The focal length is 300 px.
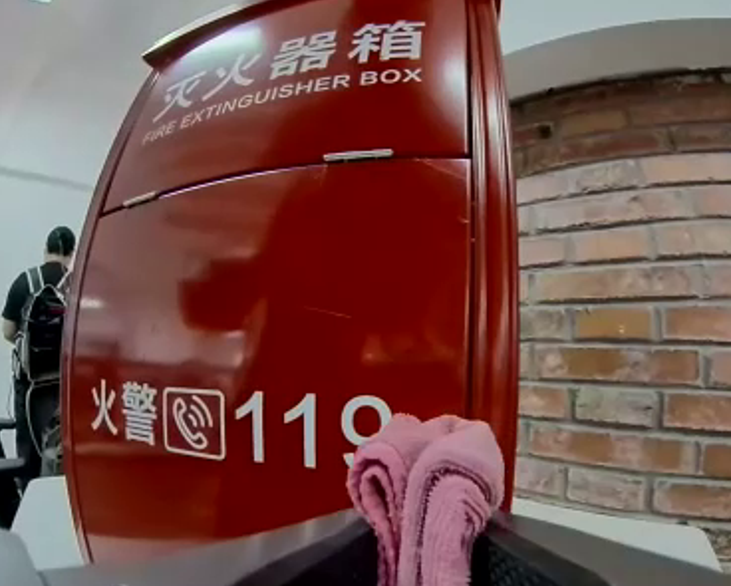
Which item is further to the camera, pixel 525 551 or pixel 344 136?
pixel 344 136

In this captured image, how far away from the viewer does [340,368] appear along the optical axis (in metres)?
0.13

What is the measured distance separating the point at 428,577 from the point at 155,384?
0.17m

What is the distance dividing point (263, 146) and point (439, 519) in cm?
20.8

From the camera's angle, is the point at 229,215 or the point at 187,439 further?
the point at 229,215

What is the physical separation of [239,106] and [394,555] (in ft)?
0.86

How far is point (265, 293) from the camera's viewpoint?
15.4 cm

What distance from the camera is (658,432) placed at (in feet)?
0.79

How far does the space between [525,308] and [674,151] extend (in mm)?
348

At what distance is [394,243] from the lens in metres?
0.14

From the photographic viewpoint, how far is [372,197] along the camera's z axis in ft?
0.50

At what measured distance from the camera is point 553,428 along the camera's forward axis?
0.34 m

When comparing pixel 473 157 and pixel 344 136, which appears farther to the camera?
pixel 344 136

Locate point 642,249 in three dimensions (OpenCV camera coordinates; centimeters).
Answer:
(37.5, -8.2, 31.6)

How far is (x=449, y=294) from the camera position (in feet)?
0.42

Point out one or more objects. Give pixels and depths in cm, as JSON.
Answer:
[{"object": "cloth", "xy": [428, 523], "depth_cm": 7.0}]

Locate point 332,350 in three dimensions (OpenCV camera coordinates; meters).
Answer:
(-0.015, 0.026, 0.137)

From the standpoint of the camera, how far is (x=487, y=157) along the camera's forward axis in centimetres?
14.4
